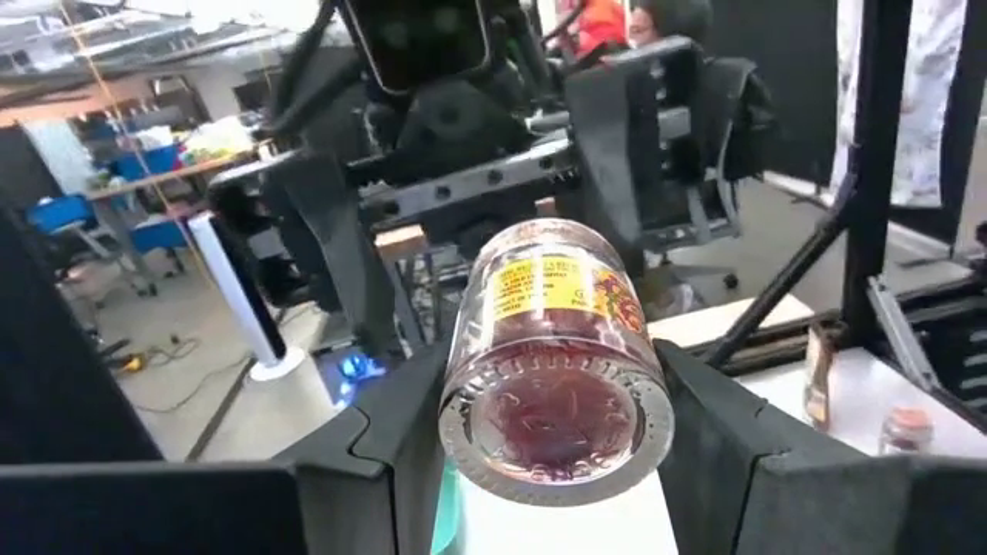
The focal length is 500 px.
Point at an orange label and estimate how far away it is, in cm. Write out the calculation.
Position in the image: (549, 282)
Endpoints: (489, 283), (636, 298)
Apparent size = sqrt((636 - 489)**2 + (298 - 283)**2) = 148 px
Physical size ~ 3.0 cm
Distance = focal length * physical size / apparent size = 500 * 3.0 / 148 = 10.1 cm
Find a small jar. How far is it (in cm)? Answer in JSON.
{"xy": [906, 430], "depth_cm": 51.9}
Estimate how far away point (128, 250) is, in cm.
465.0
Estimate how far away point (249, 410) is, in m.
2.577
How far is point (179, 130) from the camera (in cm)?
475.3
